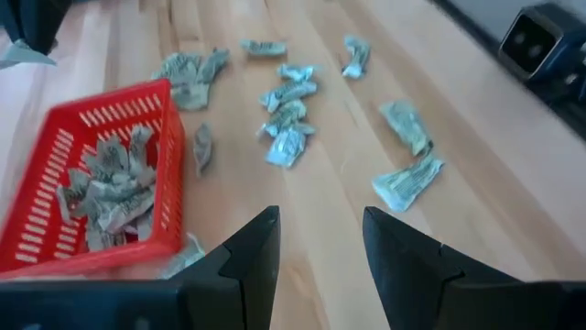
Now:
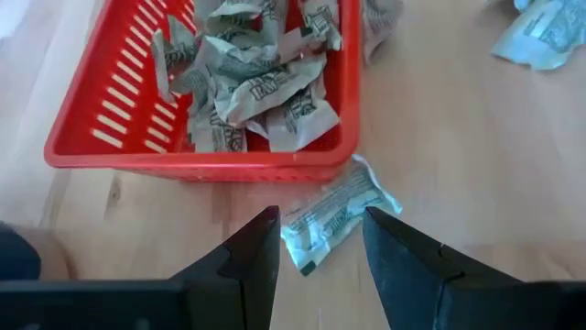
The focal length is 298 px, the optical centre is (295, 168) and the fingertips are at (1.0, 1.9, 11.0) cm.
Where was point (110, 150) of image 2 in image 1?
[28, 265]
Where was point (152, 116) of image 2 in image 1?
[59, 236]
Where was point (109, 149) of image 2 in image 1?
[27, 264]
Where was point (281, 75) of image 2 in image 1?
[143, 195]
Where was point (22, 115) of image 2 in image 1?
out of view
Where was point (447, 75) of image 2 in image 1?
[242, 177]
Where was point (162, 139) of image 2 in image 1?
[67, 249]
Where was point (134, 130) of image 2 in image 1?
[45, 248]
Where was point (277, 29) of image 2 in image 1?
[140, 167]
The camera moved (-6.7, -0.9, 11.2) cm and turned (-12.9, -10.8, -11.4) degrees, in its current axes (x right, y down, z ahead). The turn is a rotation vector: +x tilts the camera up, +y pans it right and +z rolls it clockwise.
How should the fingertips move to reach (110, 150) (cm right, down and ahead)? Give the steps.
In image 1: (28, 265)
Lens distortion: small
With the camera's turn undone = (28, 265) rotated by (12.9, 10.8, 11.4) degrees = (115, 147)
Shift in x = 115 − 110 = 5 px, too small to triangulate
Depth by eye ≈ 12.4 cm
Right of the camera = (x − centre x) × depth ÷ focal length = (110 − 295) × 12.4 ÷ 298 = -7.7 cm
Down from the camera = (y − centre y) × depth ÷ focal length = (150 − 168) × 12.4 ÷ 298 = -0.7 cm
From the fingertips = (right, down, depth) − fingertips = (-7.7, -0.7, 12.4) − (1.0, 1.9, 11.0) = (-8.7, -2.6, 1.4) cm
Between the fingers? no
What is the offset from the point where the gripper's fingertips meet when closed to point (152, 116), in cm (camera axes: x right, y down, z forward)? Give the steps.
In image 1: (59, 236)
Lens distortion: small, but the shift is too small to rely on once the turn is undone
Depth by eye ≈ 14.7 cm
Right of the camera = (x − centre x) × depth ÷ focal length = (152 − 295) × 14.7 ÷ 298 = -7.1 cm
Down from the camera = (y − centre y) × depth ÷ focal length = (116 − 168) × 14.7 ÷ 298 = -2.6 cm
From the fingertips = (right, down, depth) − fingertips = (-7.1, -2.6, 14.7) − (1.0, 1.9, 11.0) = (-8.1, -4.5, 3.7) cm
Between the fingers? no
